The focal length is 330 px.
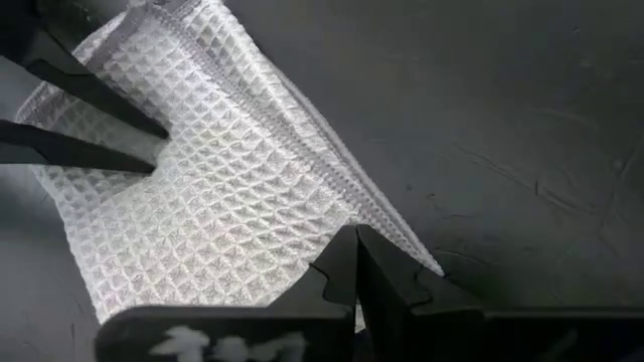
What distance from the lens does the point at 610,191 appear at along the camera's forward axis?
93 millimetres

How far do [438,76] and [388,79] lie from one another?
0.70 inches

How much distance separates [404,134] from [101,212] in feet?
0.47

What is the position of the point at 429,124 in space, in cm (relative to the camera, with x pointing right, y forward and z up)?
(3.7, 11.4, 2.1)

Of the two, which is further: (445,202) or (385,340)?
(445,202)

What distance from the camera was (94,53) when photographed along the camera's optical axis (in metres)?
0.17

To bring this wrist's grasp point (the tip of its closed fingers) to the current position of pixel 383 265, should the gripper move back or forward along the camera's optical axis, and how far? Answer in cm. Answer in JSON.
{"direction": "back", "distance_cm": 3.5}

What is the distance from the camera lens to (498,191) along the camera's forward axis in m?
0.10

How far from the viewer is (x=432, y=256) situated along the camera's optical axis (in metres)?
0.10

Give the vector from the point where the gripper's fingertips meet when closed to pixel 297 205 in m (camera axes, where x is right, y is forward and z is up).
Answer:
(-0.021, 0.016, 0.010)

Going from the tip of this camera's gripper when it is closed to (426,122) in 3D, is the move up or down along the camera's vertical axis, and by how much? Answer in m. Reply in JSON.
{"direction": "up", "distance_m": 0.040}

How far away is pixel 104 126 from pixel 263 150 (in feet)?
0.30

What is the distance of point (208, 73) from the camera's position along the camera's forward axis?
0.15m

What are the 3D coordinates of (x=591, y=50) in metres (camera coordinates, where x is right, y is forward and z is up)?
(0.086, 0.103, 0.042)

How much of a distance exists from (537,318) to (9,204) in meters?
0.24

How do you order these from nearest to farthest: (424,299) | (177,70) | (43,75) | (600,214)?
(424,299) < (600,214) < (43,75) < (177,70)

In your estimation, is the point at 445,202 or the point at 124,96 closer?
the point at 445,202

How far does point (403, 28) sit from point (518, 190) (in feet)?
0.24

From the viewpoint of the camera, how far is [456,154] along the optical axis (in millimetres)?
109

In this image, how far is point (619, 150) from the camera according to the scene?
0.311 feet

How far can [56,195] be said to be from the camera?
158 millimetres

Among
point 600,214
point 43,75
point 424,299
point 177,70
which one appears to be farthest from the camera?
point 177,70

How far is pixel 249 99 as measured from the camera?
14.6 cm

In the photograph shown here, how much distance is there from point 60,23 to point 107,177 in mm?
125

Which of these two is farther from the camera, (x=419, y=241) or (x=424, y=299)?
(x=419, y=241)

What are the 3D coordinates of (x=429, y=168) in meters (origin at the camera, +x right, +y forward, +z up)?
(0.036, 0.111, 0.005)

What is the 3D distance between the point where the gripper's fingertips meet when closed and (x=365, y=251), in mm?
24
